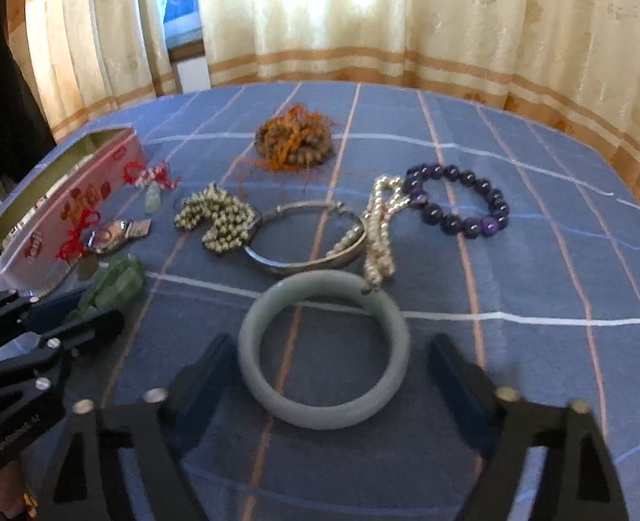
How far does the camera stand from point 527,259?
0.149 meters

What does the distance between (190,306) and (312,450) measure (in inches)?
3.74

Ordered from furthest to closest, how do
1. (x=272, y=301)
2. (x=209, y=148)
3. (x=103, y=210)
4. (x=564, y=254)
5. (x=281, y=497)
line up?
(x=209, y=148) > (x=103, y=210) > (x=564, y=254) > (x=272, y=301) > (x=281, y=497)

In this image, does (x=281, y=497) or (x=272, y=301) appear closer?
(x=281, y=497)

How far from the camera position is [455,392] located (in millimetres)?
77

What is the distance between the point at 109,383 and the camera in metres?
0.108

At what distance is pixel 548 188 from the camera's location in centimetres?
20.3

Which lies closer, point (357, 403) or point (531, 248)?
point (357, 403)

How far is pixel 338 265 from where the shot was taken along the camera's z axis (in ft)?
0.502

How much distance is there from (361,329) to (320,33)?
72.6 cm

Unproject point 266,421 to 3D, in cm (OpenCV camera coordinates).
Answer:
(-2.2, 6.6, 10.1)

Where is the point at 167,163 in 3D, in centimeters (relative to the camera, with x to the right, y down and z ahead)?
(-15.7, -9.9, 24.7)

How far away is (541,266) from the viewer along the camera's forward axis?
14.5cm

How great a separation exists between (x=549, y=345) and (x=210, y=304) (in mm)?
186

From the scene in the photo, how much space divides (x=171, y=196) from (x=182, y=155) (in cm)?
7.5

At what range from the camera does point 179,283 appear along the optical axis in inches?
5.89

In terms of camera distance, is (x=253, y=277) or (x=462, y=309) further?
(x=253, y=277)

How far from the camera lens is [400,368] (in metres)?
0.102

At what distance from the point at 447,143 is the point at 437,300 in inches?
7.46

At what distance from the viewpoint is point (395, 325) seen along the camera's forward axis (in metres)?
0.114

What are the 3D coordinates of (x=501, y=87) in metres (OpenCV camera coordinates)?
(0.470, -0.455, 0.521)

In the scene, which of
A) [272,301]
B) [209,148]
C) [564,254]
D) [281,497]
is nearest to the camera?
[281,497]

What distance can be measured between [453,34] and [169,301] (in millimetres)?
798
